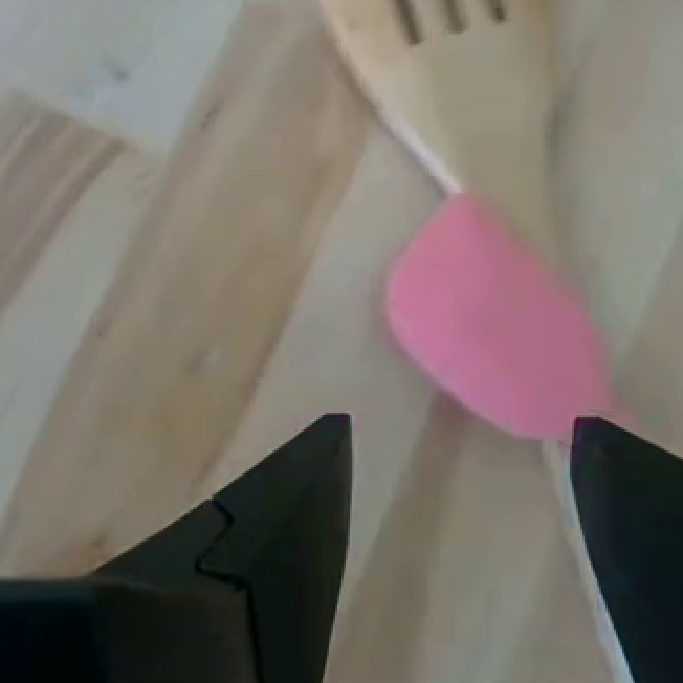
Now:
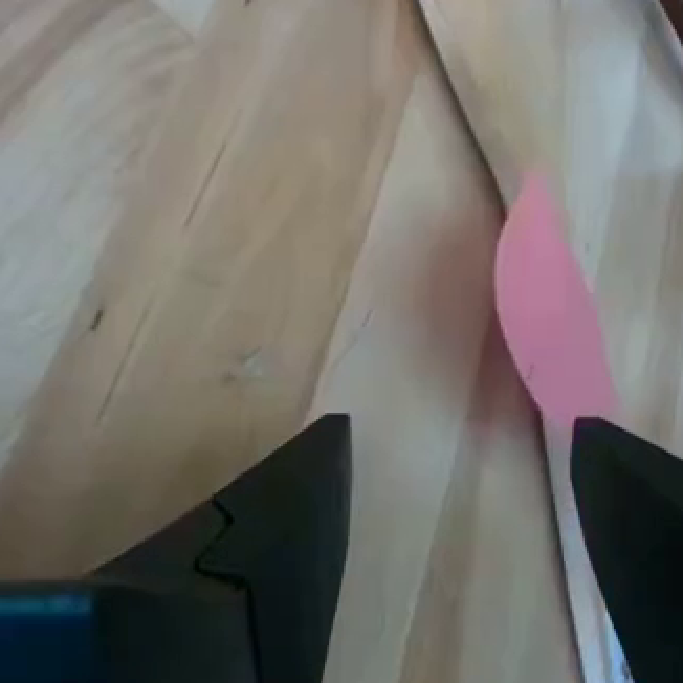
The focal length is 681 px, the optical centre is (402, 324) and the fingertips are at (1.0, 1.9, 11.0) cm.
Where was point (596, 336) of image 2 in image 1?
[585, 338]
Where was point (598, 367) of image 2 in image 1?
[586, 366]
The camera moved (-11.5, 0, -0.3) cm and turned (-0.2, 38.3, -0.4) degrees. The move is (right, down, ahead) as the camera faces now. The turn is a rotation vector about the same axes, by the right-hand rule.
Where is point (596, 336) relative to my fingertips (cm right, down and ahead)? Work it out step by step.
Match in image 1: (585, 338)
Lens distortion: small
Without the rotation = (585, 338) rotated by (0.2, -38.3, 0.4) degrees = (109, 336)
Disparity in x = 109 - 596 = -487 px
Pixels from centre = 109 - 402 = -293 px
Depth = (focal length * move right - pixels from centre * move ahead) / disparity = (681 * (-11.5) - (-293) * (-0.3)) / (-487) = (-7831.5 - 87.9) / (-487) = -7919.4 / (-487) = 16.3 cm
Right of the camera = (x - centre x) * depth / focal length = (596 - 402) * 16.3 / 681 = 4.6 cm
Down from the camera = (y - centre y) * depth / focal length = (336 - 324) * 16.3 / 681 = 0.3 cm
Offset = (right, down, depth) - fingertips = (4.6, 0.3, 16.3) - (1.0, 1.9, 11.0) = (3.6, -1.6, 5.3) cm
Would closing now pinch that exact spot? no
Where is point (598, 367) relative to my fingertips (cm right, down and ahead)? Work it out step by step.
Match in image 1: (586, 366)
Lens distortion: small
Without the rotation = (586, 366) rotated by (0.2, -38.3, 0.4) degrees = (110, 365)
Disparity in x = 110 - 598 = -488 px
Pixels from centre = 110 - 402 = -292 px
Depth = (focal length * move right - pixels from centre * move ahead) / disparity = (681 * (-11.5) - (-292) * (-0.3)) / (-488) = (-7831.5 - 87.6) / (-488) = -7919.1 / (-488) = 16.2 cm
Right of the camera = (x - centre x) * depth / focal length = (598 - 402) * 16.2 / 681 = 4.7 cm
Down from the camera = (y - centre y) * depth / focal length = (367 - 324) * 16.2 / 681 = 1.0 cm
Offset = (right, down, depth) - fingertips = (4.7, 1.0, 16.2) - (1.0, 1.9, 11.0) = (3.7, -0.9, 5.2) cm
Would closing now pinch that exact spot? no
